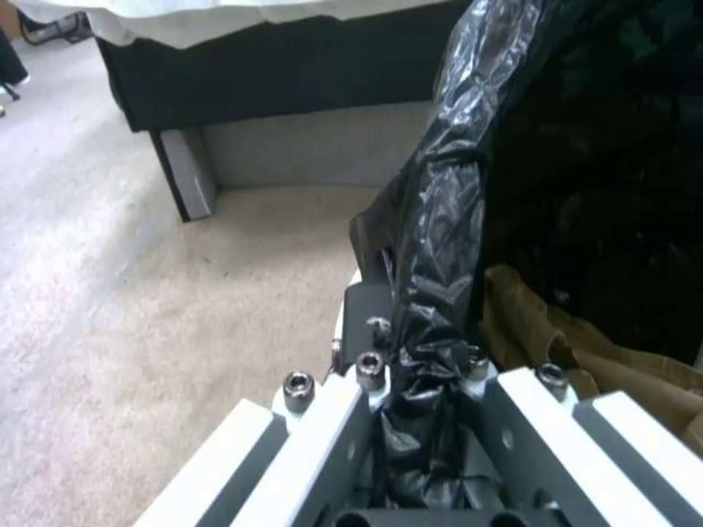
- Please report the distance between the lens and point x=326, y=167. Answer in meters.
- Somewhere near 0.859 m.
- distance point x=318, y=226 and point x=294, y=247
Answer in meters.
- About 0.068 m, straight-line.
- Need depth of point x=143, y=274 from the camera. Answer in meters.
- Roughly 0.745 m.
